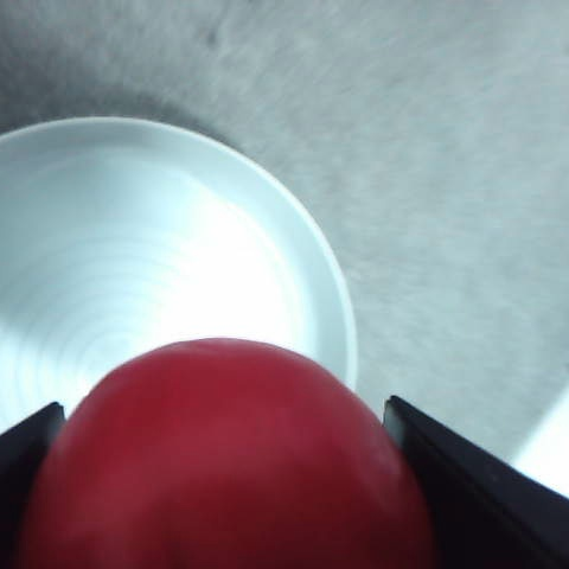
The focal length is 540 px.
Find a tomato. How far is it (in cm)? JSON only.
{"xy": [216, 453], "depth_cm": 8.1}
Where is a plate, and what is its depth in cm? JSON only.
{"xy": [74, 245], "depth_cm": 19.7}
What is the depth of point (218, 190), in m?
0.205
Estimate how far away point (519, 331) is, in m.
0.271
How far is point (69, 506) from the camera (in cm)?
8.2
